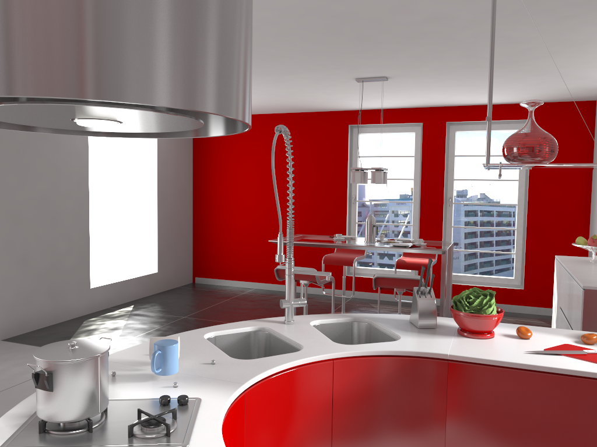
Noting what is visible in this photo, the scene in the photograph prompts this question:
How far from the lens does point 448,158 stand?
6.81 metres

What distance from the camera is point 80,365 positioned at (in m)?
1.31

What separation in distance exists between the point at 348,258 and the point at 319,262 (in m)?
1.55

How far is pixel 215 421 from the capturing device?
1419mm

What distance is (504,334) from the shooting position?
232 centimetres

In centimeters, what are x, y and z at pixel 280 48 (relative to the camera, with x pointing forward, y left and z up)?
(399, 14, 136)

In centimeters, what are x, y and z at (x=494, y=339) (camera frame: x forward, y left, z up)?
(224, -85, -50)

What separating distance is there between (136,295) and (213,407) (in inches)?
226

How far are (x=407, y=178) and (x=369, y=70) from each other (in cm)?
258

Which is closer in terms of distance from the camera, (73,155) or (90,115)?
(90,115)

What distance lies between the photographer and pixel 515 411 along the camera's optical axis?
1.95 metres

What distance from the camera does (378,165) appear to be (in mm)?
7136

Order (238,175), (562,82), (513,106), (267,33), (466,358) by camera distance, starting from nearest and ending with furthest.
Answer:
1. (466,358)
2. (267,33)
3. (562,82)
4. (513,106)
5. (238,175)

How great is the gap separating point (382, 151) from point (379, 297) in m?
3.11

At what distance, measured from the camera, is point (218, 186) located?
7916 millimetres

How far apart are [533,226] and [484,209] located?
2.01ft

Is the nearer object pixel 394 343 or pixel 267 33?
pixel 394 343

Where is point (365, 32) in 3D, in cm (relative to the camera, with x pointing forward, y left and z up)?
(357, -46, 132)

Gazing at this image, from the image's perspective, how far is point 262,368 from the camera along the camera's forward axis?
6.02ft

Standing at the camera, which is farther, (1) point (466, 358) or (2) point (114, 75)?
(1) point (466, 358)

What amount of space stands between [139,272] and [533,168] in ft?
19.8

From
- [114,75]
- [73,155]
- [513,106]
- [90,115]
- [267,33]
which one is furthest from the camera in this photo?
[513,106]

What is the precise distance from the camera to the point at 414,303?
8.03 feet
